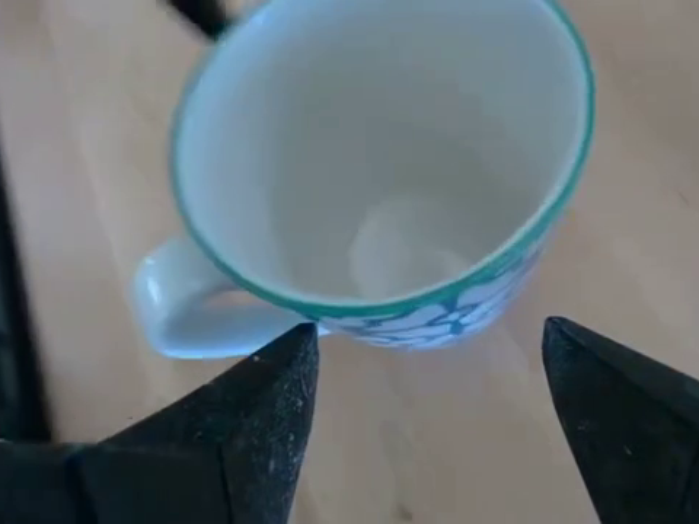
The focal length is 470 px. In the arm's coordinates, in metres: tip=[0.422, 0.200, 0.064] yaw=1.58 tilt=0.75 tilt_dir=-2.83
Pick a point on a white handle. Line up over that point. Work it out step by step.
White handle: at (200, 326)
Spot straight below the gripper: (433, 343)
Offset right in the image ~ -0.053 m
Offset up in the image ~ 0.003 m
Image right, in the arm's axes = (cos(yaw), sin(yaw)) = (cos(1.58), sin(1.58)) = (-0.009, 1.000)
Image up, in the arm's axes = (-sin(yaw), cos(yaw)) = (-1.000, -0.009)
Move = offset right * image right + offset up * image up = -0.053 * (-0.009, 1.000) + 0.003 * (-1.000, -0.009) = (-0.003, -0.053) m
Goal = tip + move = (0.422, 0.200) + (-0.003, -0.053) = (0.419, 0.147) m
Length of the move = sqrt((-0.003)**2 + (-0.053)**2) = 0.053 m
Lined up to begin with (within 0.02 m)? 0.053 >= 0.02, so no
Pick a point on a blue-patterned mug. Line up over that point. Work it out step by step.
Blue-patterned mug: at (383, 124)
Spot straight below the gripper: (433, 343)
Offset right in the image ~ -0.014 m
Offset up in the image ~ 0.066 m
Image right, in the arm's axes = (cos(yaw), sin(yaw)) = (cos(1.58), sin(1.58)) = (-0.009, 1.000)
Image up, in the arm's axes = (-sin(yaw), cos(yaw)) = (-1.000, -0.009)
Move = offset right * image right + offset up * image up = -0.014 * (-0.009, 1.000) + 0.066 * (-1.000, -0.009) = (-0.066, -0.015) m
Goal = tip + move = (0.422, 0.200) + (-0.066, -0.015) = (0.356, 0.185) m
Length of the move = sqrt((-0.066)**2 + (-0.015)**2) = 0.068 m
Lined up to begin with (within 0.02 m)? 0.068 >= 0.02, so no
